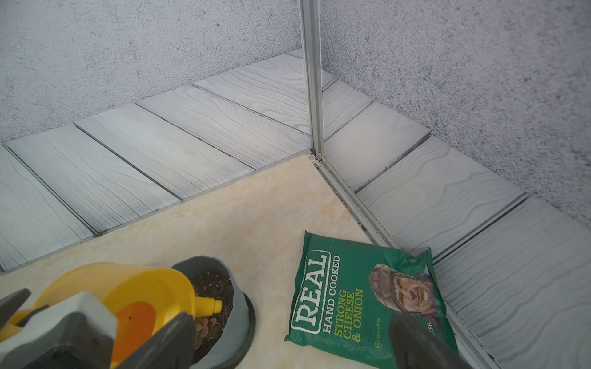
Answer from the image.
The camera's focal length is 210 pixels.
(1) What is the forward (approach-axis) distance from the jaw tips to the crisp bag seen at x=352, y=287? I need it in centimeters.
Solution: Something like 18.7cm.
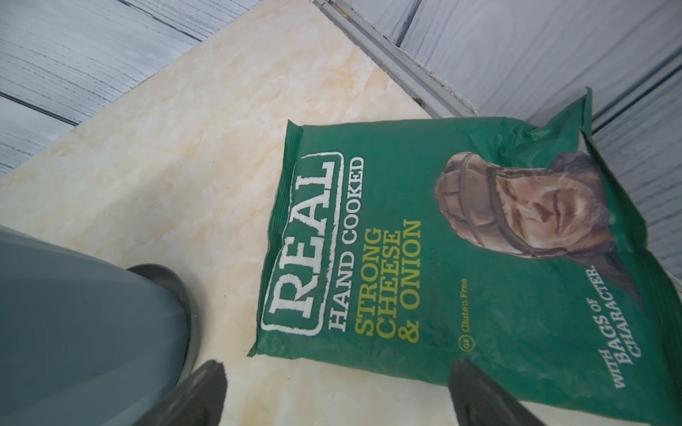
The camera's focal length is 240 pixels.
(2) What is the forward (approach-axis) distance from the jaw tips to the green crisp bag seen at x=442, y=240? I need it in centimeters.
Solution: Something like 7.0cm.
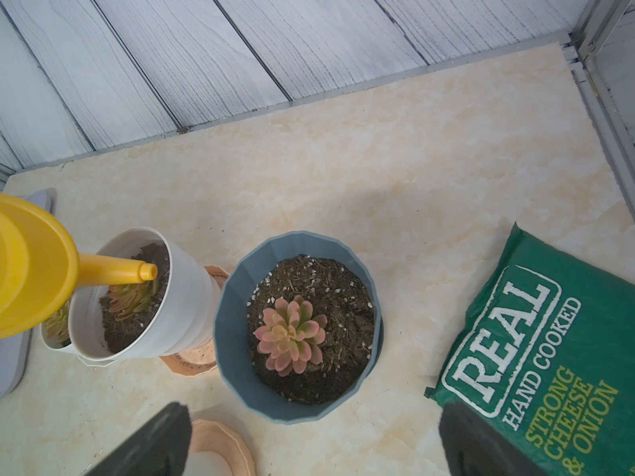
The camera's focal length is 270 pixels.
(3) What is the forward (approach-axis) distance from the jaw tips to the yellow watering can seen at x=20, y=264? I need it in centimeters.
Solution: Something like 8.1cm.
